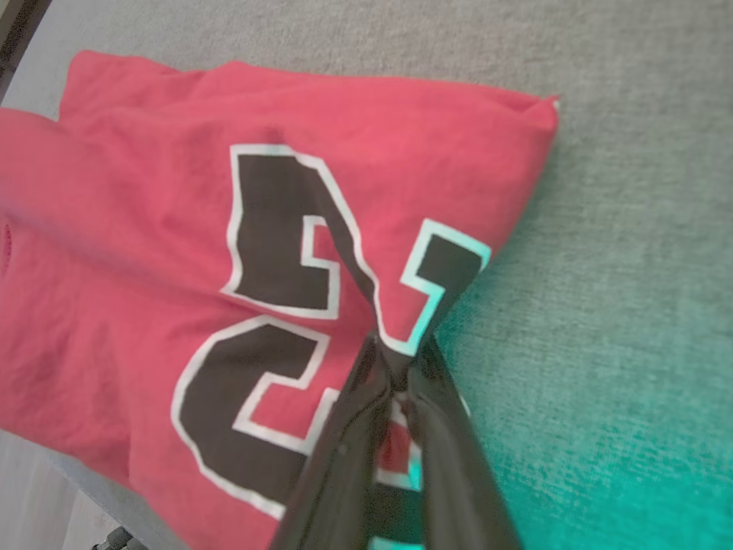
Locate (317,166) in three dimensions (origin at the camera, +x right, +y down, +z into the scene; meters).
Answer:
(-0.011, -0.024, 0.089)

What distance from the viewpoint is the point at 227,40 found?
171 millimetres

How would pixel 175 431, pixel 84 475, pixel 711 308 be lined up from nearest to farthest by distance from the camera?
pixel 711 308 < pixel 175 431 < pixel 84 475

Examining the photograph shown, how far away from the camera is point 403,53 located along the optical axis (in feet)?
0.39

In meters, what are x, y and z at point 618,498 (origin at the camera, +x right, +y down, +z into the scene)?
(0.052, 0.046, 0.069)

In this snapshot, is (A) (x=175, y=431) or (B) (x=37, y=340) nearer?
(A) (x=175, y=431)

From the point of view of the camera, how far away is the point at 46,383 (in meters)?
0.13

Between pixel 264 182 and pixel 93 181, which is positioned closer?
pixel 264 182

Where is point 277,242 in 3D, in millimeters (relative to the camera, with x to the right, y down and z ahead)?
(-23, -8, 100)

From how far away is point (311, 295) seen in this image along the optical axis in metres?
0.10

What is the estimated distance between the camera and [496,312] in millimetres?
89

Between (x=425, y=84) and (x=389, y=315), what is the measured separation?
5.5cm

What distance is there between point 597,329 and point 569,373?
0.01 m

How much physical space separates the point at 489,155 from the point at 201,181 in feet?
0.25

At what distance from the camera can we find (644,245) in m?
0.08

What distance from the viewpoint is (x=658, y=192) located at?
0.08 meters

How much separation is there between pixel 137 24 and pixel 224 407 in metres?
0.24

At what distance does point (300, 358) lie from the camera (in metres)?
0.10

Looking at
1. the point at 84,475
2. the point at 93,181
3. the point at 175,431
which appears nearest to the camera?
the point at 175,431

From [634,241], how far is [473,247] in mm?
35

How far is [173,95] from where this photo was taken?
148 millimetres

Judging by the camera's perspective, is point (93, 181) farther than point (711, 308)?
Yes
